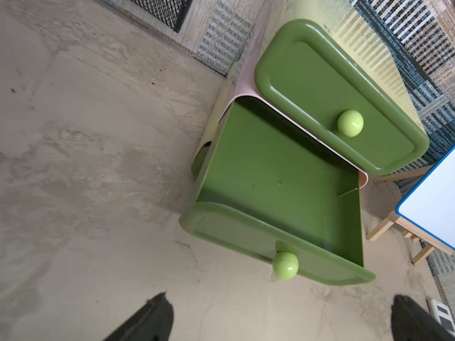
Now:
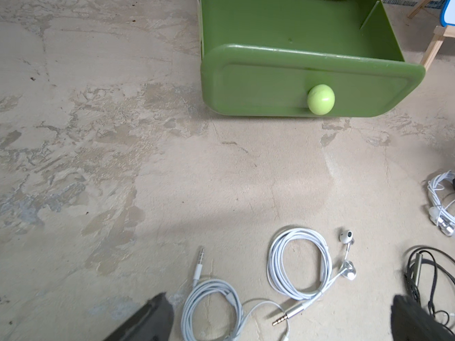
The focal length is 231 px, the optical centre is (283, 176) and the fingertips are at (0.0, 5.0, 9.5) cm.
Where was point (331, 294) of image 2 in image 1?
out of view
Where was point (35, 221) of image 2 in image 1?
out of view
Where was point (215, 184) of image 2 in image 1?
[146, 289]
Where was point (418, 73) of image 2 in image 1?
[370, 277]
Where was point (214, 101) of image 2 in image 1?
[187, 226]
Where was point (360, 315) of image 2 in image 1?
out of view
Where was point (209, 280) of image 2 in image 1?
out of view
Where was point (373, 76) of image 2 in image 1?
[335, 264]
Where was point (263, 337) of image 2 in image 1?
out of view
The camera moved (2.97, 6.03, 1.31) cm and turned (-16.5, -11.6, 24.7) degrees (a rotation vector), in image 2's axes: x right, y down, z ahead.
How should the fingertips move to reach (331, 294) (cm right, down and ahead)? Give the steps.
Same point in image 1: out of view, so can't triangulate
Depth ~ 22.7 cm
Right of the camera ~ 4.8 cm
Down from the camera ~ 10.9 cm
From the fingertips = (right, down, depth) - fingertips = (4.8, 10.9, 22.7) - (0.0, 5.0, 9.5) = (4.8, 5.9, 13.2) cm
Between the fingers? no
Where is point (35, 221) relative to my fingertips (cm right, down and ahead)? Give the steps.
Same point in image 1: out of view, so can't triangulate
Depth ~ 19.2 cm
Right of the camera ~ -20.8 cm
Down from the camera ~ 3.6 cm
From the fingertips = (right, down, depth) - fingertips = (-20.8, 3.6, 19.2) - (0.0, 5.0, 9.5) = (-20.8, -1.4, 9.7) cm
Between the fingers? no
